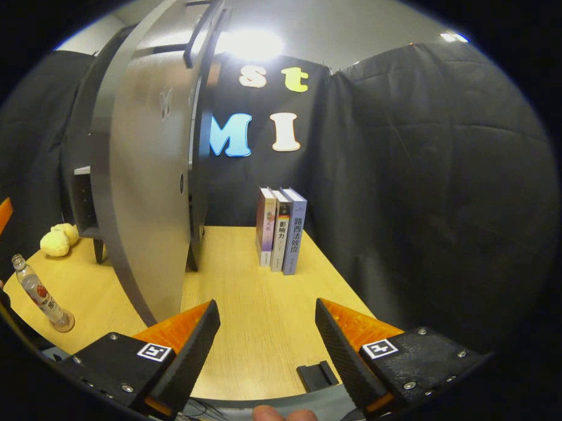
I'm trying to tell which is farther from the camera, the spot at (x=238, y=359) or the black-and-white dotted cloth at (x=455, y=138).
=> black-and-white dotted cloth not visible
how far between the spot at (x=327, y=174) and the spot at (x=293, y=163)
[cm] Round it. Write numbers in words.
=> twenty-one centimetres
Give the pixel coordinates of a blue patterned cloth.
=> blue patterned cloth not found
Distance from camera: which is greater, the spot at (x=229, y=95) or the spot at (x=125, y=312)?
=> the spot at (x=229, y=95)
Locate a wooden table with one point.
=> (x=252, y=308)
